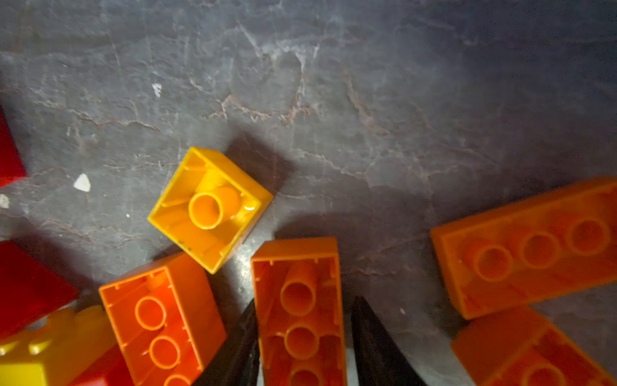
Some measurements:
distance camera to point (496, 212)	8 cm.
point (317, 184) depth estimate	10 cm.
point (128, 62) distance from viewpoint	10 cm.
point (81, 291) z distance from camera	11 cm.
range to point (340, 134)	9 cm.
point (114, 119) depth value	10 cm.
